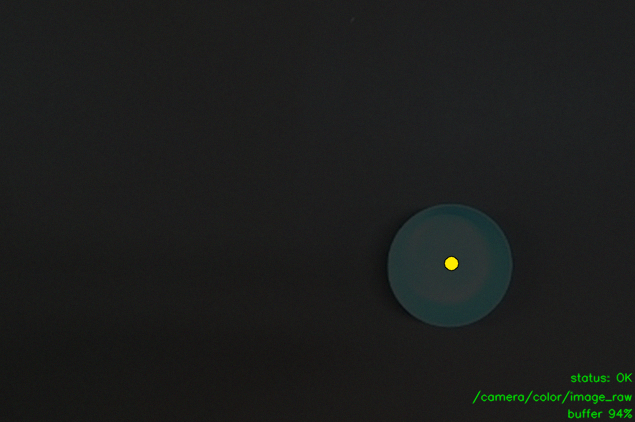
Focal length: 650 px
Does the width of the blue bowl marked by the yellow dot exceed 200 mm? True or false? False.
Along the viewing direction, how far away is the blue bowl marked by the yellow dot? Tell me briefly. Somewhere near 664 mm.
